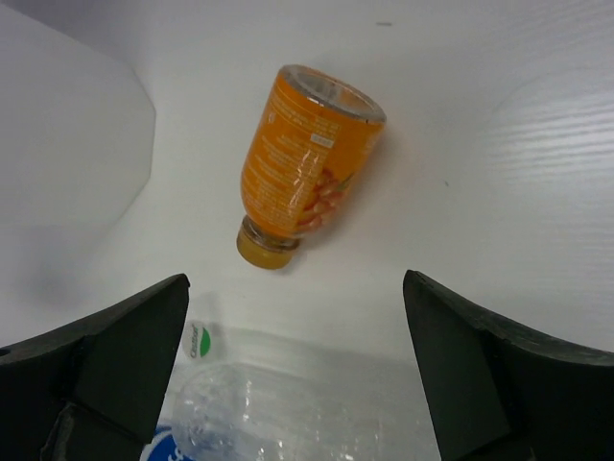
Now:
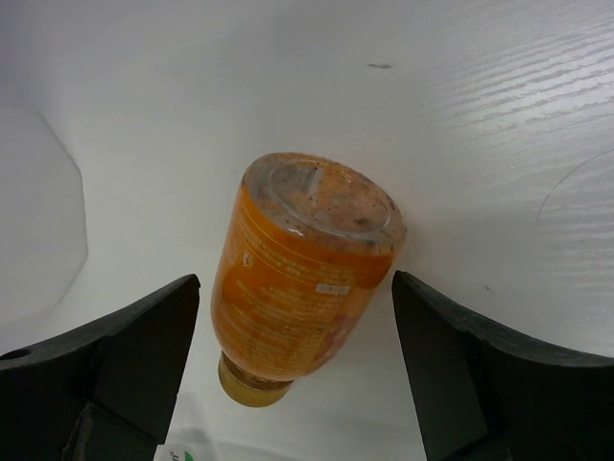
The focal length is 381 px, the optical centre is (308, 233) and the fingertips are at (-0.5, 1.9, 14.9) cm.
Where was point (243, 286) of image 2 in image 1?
[265, 139]
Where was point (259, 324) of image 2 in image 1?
[270, 167]
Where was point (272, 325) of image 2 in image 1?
[279, 168]
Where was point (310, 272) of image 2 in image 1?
[308, 123]
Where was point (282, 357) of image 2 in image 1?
[282, 199]
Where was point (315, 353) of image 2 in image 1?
[305, 202]
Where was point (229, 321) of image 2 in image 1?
[251, 168]
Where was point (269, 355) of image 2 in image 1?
[273, 196]
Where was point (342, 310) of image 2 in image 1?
[329, 165]
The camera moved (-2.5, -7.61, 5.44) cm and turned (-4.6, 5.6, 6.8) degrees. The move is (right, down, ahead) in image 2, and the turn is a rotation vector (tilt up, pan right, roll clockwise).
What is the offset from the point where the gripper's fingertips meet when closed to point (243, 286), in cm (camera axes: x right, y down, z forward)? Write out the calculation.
In image 1: (265, 139)
Lens distortion: small
With the camera's turn undone = (265, 139) rotated by (4.6, -5.6, -6.8) degrees = (212, 112)
Parallax in y = 112 - 286 = -174 px
Pixels from centre = 112 - 233 = -121 px
Depth = (focal length × move down - pixels from centre × move ahead) / parallax = (381 × (-7.61) - (-121) × 5.44) / (-174) = (-2899.41 - (-658.24)) / (-174) = -2241.17 / (-174) = 12.9 cm
Right of the camera = (x - centre x) × depth / focal length = (243 - 308) × 12.9 / 381 = -2.2 cm
Down from the camera = (y - centre y) × depth / focal length = (286 - 233) × 12.9 / 381 = 1.8 cm
From the fingertips = (right, down, depth) - fingertips = (-2.2, 1.8, 12.9) - (-0.5, 1.9, 14.9) = (-1.7, -0.1, -2.0) cm
Between the fingers? maybe
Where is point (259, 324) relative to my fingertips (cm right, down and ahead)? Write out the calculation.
In image 1: (270, 167)
Lens distortion: small
With the camera's turn undone = (270, 167) rotated by (4.6, -5.6, -6.8) degrees = (221, 141)
Parallax in y = 141 - 324 = -183 px
Pixels from centre = 141 - 233 = -92 px
Depth = (focal length × move down - pixels from centre × move ahead) / parallax = (381 × (-7.61) - (-92) × 5.44) / (-183) = (-2899.41 - (-500.48)) / (-183) = -2398.93 / (-183) = 13.1 cm
Right of the camera = (x - centre x) × depth / focal length = (259 - 308) × 13.1 / 381 = -1.7 cm
Down from the camera = (y - centre y) × depth / focal length = (324 - 233) × 13.1 / 381 = 3.1 cm
From the fingertips = (right, down, depth) - fingertips = (-1.7, 3.1, 13.1) - (-0.5, 1.9, 14.9) = (-1.2, 1.2, -1.8) cm
Between the fingers? yes
